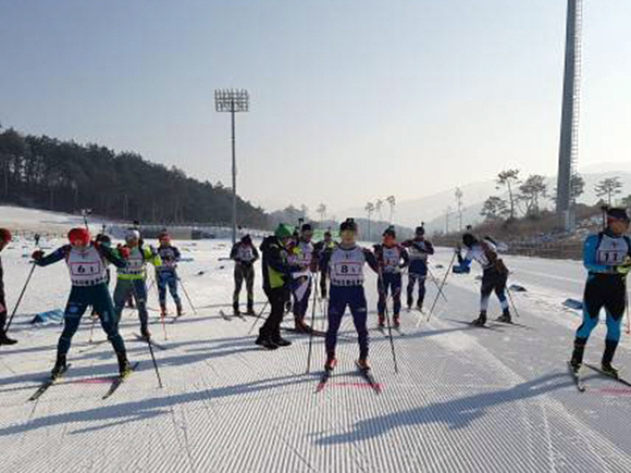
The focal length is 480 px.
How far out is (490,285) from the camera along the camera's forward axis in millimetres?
10040

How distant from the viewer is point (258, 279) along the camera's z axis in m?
19.4

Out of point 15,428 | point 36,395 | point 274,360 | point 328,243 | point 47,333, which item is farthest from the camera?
point 328,243

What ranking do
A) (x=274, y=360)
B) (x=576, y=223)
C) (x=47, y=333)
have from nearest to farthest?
(x=274, y=360) < (x=47, y=333) < (x=576, y=223)

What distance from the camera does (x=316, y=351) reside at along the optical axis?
757 centimetres

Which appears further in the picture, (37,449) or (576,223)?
(576,223)

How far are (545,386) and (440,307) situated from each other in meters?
6.67

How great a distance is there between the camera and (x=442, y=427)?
4558 mm

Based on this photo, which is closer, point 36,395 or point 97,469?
point 97,469

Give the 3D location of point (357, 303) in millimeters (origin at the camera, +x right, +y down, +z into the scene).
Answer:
(534, 865, 6152)

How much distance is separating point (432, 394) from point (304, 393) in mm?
1468

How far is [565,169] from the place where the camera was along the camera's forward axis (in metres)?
52.9

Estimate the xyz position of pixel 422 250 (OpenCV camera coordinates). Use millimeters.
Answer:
(2594, 347, 11702)

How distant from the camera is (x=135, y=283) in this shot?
8.34 meters

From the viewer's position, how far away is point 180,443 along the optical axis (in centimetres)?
419

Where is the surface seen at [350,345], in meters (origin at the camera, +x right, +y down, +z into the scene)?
(0.58, 1.80, 7.93)

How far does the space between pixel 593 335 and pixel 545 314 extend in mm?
2430

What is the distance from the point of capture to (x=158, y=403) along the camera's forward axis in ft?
16.9

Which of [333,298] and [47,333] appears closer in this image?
[333,298]

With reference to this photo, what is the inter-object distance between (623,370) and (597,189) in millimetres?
86346

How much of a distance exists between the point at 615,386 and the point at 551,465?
2.66 m

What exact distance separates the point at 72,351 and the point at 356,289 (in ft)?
15.0

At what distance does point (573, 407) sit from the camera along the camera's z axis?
5.14 meters
